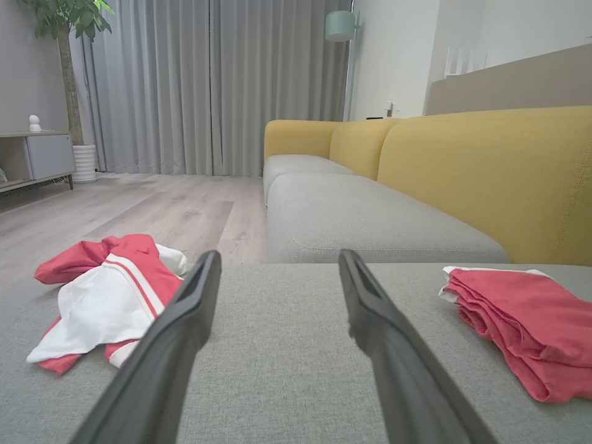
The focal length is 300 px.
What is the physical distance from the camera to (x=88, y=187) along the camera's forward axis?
2710mm

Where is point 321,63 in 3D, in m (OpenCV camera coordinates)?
(0.291, -1.819, 3.554)

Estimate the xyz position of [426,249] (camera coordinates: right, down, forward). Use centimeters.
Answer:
(30.1, 6.4, 71.4)

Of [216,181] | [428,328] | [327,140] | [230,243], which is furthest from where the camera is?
[216,181]

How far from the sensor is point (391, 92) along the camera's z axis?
236.7 centimetres

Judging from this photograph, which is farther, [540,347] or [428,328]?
[428,328]

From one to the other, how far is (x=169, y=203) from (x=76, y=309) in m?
2.14

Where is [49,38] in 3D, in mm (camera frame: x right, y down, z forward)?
(-2295, -1718, 2649)

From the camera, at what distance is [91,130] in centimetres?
339.0

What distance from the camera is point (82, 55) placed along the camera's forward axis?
3180mm

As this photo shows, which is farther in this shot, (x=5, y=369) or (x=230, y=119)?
(x=230, y=119)

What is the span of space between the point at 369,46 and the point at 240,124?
1.59 m

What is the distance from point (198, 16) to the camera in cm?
326.1

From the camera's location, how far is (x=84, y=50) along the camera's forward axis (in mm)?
3180

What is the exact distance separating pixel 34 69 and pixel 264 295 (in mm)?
3397

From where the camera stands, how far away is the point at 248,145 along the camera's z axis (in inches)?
144.62

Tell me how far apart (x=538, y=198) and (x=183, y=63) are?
362.8cm

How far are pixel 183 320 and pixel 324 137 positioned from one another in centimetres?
292.9

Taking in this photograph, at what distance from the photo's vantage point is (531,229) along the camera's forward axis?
0.75 metres

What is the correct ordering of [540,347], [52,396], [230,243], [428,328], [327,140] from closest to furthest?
[52,396]
[540,347]
[428,328]
[230,243]
[327,140]

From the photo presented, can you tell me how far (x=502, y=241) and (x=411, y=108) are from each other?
4.813 feet

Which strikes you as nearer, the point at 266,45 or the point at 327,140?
the point at 327,140

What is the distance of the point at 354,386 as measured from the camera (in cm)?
24.8
